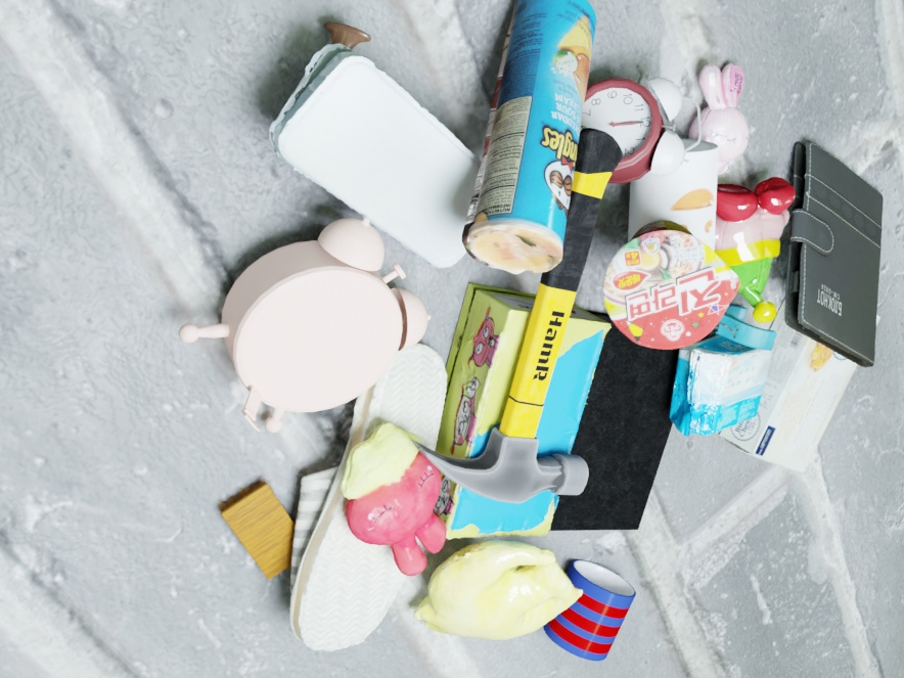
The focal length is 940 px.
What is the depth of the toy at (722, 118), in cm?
90.7
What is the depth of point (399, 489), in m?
0.756
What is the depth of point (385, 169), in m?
0.681
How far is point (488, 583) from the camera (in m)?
0.864
